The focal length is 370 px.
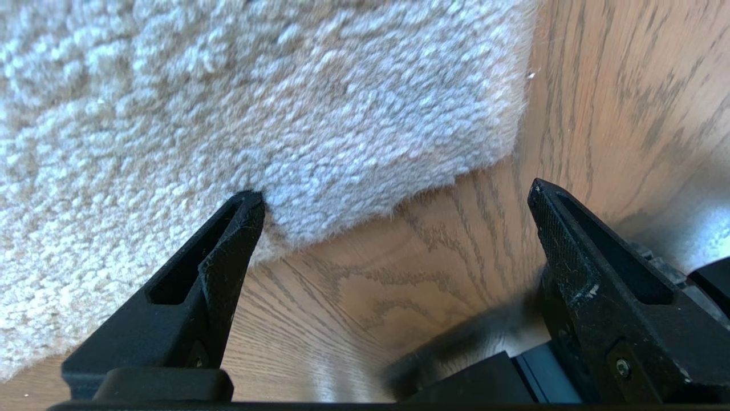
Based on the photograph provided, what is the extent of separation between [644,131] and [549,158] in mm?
63

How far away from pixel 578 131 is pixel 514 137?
3.9 cm

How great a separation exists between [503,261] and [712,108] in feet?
0.50

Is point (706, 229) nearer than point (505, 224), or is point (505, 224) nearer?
point (505, 224)

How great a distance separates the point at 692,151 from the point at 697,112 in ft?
0.17

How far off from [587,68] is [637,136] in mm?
85

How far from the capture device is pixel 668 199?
0.30 metres

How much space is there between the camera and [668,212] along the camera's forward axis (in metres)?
0.32

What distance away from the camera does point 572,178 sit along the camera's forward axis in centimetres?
21.3

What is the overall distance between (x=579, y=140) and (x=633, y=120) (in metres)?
0.03

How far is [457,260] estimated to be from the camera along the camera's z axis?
0.25m

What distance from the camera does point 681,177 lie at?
27.1 centimetres

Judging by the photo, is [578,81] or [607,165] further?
[607,165]

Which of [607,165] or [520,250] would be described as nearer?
[607,165]

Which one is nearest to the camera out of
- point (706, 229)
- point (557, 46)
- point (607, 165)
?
point (557, 46)

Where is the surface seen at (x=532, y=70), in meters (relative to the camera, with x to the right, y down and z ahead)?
(0.063, -0.053, 0.138)

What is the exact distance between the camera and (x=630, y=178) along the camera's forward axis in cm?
24.3

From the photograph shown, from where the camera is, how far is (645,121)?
194 millimetres

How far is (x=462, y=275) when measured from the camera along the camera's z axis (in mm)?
277

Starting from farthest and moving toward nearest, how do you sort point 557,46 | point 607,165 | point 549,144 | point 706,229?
point 706,229, point 607,165, point 549,144, point 557,46

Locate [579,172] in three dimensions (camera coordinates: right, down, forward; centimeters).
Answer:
(12.3, -2.2, 20.9)

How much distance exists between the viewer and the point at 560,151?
0.615ft

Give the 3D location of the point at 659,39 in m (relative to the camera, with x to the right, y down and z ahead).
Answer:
(0.122, -0.071, 0.150)
